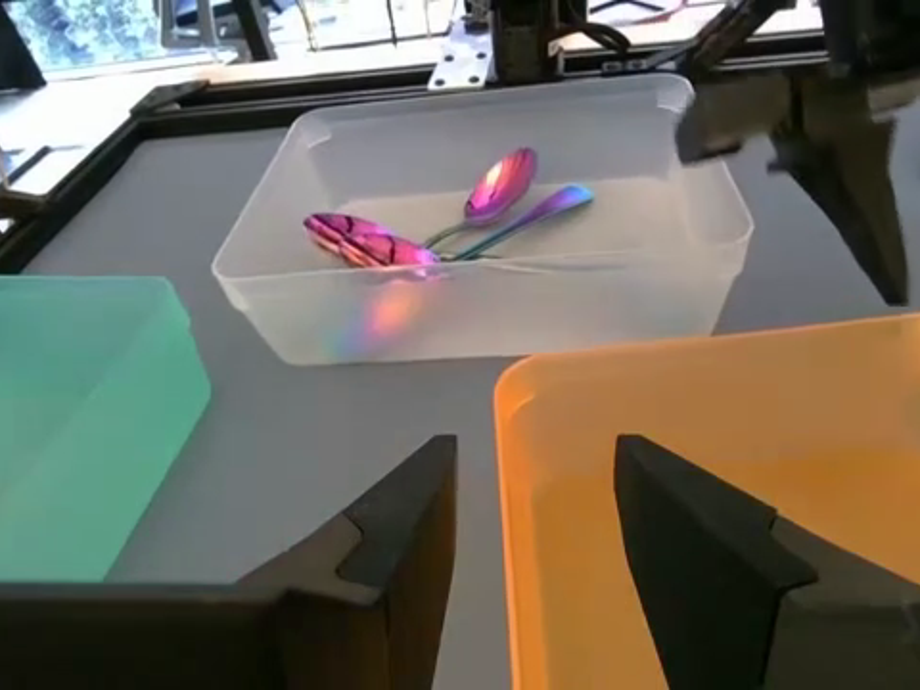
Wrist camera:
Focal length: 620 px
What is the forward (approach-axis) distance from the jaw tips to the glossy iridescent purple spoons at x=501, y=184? 12.5 in
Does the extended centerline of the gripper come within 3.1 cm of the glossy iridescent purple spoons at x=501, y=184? yes
